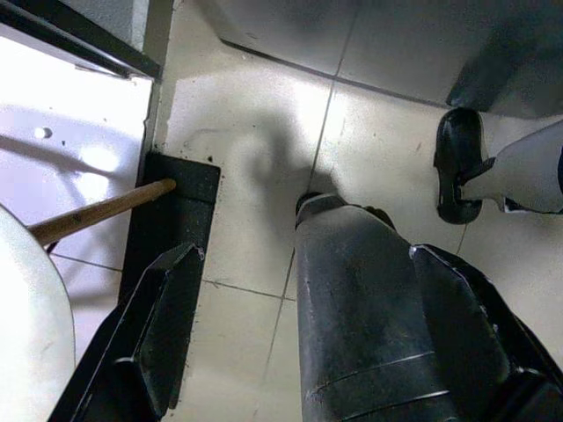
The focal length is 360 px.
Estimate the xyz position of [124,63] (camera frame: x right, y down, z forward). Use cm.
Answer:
(-21.2, -19.4, 47.2)

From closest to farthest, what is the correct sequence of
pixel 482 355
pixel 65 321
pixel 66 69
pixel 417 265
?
pixel 482 355, pixel 417 265, pixel 65 321, pixel 66 69

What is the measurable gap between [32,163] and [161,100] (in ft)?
0.737

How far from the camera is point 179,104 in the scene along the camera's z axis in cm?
58.2

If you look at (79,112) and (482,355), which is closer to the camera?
(482,355)

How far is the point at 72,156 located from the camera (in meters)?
0.570

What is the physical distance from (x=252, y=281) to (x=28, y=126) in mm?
438

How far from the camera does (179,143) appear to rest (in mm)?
602

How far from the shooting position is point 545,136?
353 mm

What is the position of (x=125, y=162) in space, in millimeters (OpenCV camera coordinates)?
(-255, -77, 574)

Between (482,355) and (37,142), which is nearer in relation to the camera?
(482,355)

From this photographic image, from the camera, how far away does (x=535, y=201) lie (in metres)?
0.370

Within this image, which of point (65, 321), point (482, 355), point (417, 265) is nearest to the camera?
point (482, 355)

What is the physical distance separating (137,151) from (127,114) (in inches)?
2.30

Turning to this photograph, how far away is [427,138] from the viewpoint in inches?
23.61

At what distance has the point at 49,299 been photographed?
27.0 centimetres

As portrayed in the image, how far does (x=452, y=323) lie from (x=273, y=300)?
1.982 feet

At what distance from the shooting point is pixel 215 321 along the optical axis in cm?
66.5

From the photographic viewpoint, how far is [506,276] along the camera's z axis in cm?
63.8

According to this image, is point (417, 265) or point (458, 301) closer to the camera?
point (458, 301)

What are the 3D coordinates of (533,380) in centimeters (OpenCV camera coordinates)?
(4.5, 3.1, 6.5)

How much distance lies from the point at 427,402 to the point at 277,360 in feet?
2.095

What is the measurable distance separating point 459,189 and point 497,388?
1.895 feet
